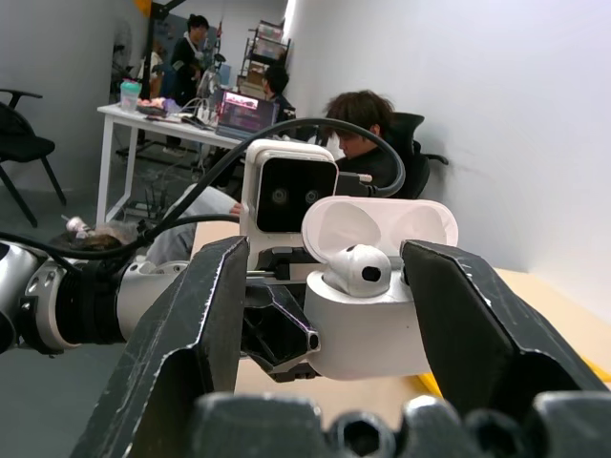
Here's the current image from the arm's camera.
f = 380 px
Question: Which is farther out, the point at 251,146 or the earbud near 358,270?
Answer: point at 251,146

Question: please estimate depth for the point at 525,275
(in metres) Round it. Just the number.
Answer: 0.87

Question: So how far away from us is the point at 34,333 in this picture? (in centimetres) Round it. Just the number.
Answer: 25

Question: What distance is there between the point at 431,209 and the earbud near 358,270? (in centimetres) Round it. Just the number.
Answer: 3

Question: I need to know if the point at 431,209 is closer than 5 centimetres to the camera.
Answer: no

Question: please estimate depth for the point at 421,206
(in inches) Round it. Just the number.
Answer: 5

